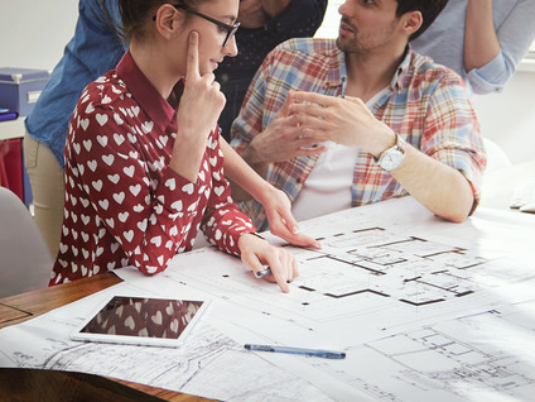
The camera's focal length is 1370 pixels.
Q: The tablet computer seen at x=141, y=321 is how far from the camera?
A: 2.04 m
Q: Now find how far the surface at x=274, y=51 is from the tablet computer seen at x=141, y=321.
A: 0.96 m
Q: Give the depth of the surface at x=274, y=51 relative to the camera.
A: 2.83 m
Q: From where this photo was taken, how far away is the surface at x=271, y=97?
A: 2.86 m
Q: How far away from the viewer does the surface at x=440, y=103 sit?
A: 3.01 m
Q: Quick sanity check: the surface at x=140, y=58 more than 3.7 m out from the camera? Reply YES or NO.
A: NO
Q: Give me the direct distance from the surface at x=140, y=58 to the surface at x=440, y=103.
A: 0.84 m
